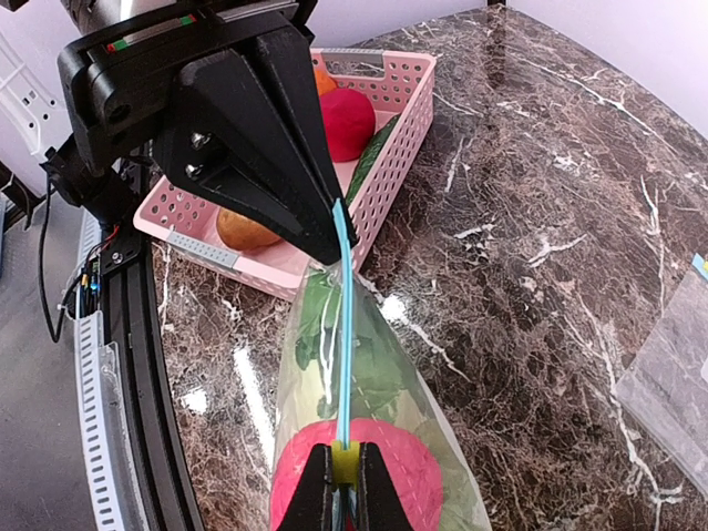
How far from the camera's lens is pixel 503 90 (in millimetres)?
435

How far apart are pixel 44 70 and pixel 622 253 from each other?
2.606 feet

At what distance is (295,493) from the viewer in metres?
0.068

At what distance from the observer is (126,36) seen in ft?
0.269

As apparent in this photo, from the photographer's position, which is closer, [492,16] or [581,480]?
[581,480]

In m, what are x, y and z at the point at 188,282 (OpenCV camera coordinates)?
(-0.172, 0.017, 0.369)

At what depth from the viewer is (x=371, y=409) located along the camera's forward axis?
0.411 feet

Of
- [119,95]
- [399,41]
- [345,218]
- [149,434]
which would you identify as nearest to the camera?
[119,95]

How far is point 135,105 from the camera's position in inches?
3.50

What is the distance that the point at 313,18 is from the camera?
1.796 feet

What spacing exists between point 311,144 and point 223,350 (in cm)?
25.7

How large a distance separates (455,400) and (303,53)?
24.7 cm

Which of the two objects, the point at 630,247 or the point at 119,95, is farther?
the point at 630,247

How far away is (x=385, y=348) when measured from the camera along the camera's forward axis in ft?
0.466

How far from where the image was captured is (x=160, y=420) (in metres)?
0.296

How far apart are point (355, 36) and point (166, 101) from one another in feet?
1.957

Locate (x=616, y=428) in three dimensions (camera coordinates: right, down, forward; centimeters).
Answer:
(20.1, 12.3, 22.3)

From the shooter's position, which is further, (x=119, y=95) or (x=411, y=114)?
(x=411, y=114)

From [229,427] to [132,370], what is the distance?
0.427 feet

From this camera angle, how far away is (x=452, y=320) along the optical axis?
11.72 inches

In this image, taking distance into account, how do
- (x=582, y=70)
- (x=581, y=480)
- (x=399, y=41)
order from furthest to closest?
1. (x=399, y=41)
2. (x=582, y=70)
3. (x=581, y=480)

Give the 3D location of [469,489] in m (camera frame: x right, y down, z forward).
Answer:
(0.046, 0.088, 0.127)

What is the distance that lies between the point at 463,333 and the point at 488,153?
0.205 m
